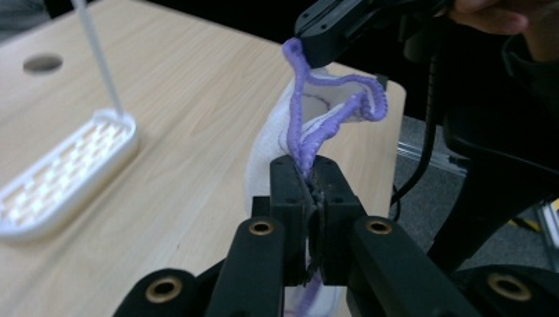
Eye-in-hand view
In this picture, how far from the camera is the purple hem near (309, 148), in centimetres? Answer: about 11.4 centimetres
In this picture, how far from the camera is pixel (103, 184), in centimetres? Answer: about 31.3 centimetres
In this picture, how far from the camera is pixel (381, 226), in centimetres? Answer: about 7.1 centimetres
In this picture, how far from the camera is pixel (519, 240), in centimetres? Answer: about 99.1 centimetres
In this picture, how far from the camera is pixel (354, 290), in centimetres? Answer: about 7.1 centimetres
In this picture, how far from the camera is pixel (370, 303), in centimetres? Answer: about 6.5 centimetres
